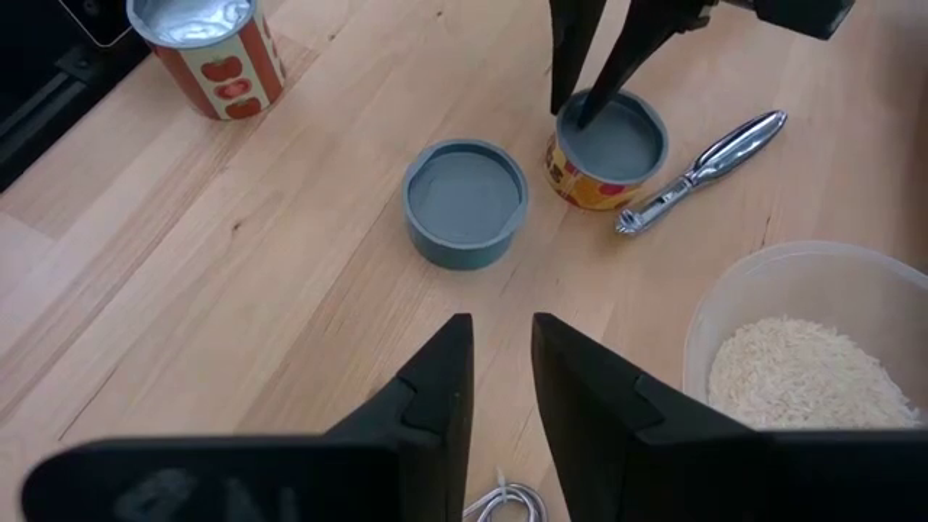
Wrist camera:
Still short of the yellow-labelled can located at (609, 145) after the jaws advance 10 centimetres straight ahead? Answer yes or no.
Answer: Yes
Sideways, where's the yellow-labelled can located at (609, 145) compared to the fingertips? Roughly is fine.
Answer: Probably 0.07 metres right.
